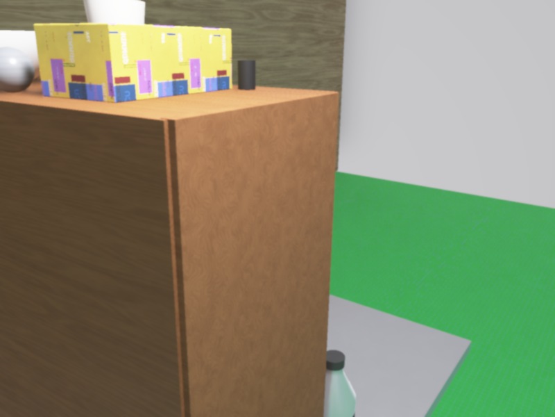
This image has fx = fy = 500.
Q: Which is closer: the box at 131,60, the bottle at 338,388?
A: the box
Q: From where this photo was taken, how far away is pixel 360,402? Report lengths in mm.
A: about 908 mm
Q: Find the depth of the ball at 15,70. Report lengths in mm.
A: about 468 mm
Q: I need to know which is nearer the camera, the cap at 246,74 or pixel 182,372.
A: pixel 182,372
